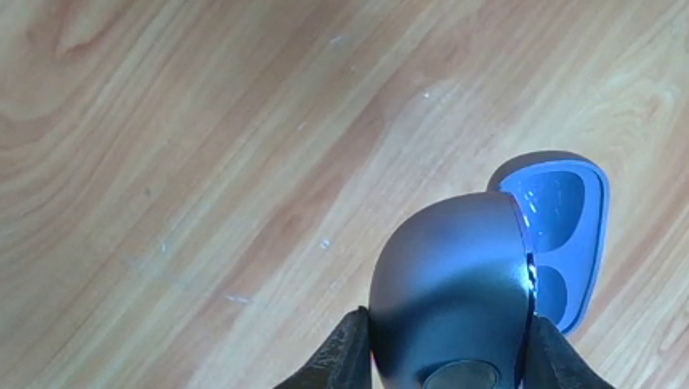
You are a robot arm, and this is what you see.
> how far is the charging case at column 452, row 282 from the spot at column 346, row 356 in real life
Roughly 0.024 meters.
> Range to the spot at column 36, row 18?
Roughly 0.229 meters.
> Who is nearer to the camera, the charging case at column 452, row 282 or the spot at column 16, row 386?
The charging case at column 452, row 282.
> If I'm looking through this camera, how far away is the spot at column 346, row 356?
Roughly 0.113 meters.
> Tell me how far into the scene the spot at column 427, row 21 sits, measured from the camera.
Roughly 0.266 meters.
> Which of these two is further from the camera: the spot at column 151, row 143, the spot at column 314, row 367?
The spot at column 151, row 143.
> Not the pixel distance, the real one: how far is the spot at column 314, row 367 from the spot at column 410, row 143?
Roughly 0.171 meters.
